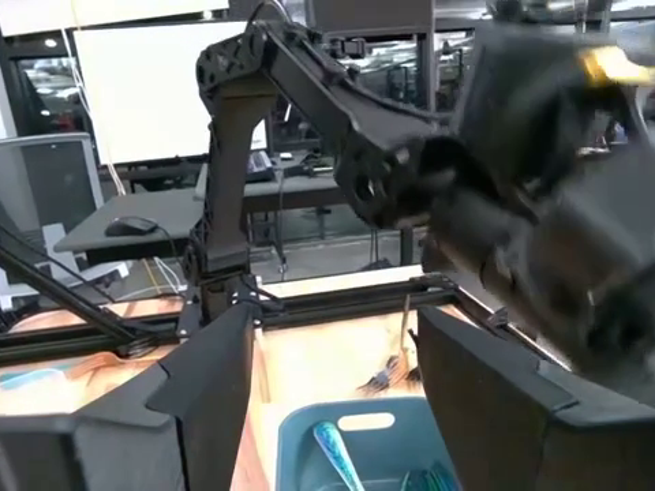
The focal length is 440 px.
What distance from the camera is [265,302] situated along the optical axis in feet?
2.305

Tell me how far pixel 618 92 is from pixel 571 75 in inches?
0.84

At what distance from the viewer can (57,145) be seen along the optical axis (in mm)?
1686

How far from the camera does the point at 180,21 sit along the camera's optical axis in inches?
112.86

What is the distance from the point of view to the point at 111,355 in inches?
23.53

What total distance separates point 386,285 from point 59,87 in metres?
3.296

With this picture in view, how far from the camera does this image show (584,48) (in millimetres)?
193

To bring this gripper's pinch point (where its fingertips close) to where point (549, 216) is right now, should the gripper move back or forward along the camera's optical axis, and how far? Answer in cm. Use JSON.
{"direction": "forward", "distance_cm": 7.5}

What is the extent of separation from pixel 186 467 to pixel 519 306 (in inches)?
7.32

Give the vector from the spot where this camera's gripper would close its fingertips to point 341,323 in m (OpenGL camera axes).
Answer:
(0.017, -0.099, -0.558)

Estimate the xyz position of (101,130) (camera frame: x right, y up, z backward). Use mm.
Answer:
(-1445, 738, -2732)

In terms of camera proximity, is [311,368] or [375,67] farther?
[375,67]

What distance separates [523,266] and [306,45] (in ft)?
0.864

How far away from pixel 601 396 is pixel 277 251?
3.301 m

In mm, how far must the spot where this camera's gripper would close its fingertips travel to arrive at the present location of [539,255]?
124

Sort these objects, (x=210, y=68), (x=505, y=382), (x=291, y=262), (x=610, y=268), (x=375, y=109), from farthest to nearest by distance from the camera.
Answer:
(x=291, y=262)
(x=210, y=68)
(x=375, y=109)
(x=610, y=268)
(x=505, y=382)

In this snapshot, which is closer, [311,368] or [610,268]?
[610,268]

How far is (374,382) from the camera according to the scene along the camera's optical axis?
526 millimetres

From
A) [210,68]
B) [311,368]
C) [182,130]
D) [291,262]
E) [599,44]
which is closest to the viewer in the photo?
[599,44]

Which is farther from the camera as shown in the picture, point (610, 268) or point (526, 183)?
point (526, 183)

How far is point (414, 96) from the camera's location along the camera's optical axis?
11.914 ft

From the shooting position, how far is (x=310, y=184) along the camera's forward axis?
1.047m

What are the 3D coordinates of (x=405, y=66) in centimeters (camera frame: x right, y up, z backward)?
(61.4, 141.8, -354.3)

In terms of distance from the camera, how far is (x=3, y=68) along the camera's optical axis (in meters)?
2.870

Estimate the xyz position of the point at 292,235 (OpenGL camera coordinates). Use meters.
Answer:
(-0.293, 0.085, -3.669)

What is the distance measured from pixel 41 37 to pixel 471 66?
3671mm

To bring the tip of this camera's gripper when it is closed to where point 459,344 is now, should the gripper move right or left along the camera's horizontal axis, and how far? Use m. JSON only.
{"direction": "right", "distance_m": 0.021}
